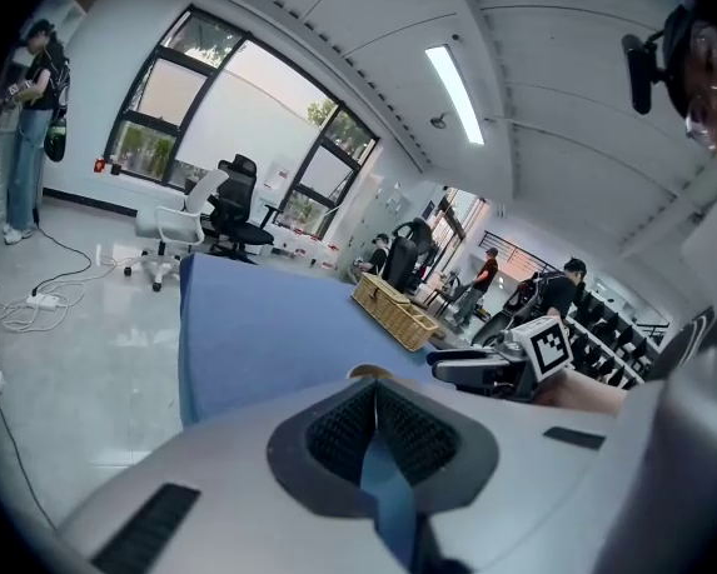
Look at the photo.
**Along the viewing direction, how far away is the spot at pixel (532,176)?**
Measured from the camera, the spot at pixel (532,176) is 179.0 cm away.

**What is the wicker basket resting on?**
The blue-covered table

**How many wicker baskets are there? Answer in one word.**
One

**Measure the straight-line distance from the spot at pixel (234,358) to the spot near (372,370).**
The segment joining the spot at pixel (234,358) and the spot near (372,370) has a length of 21.9 cm.

**Is the spot near (372,370) nearer than 19 cm to the camera or not? Yes or no?**
No.

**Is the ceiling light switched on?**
Yes, it is on.

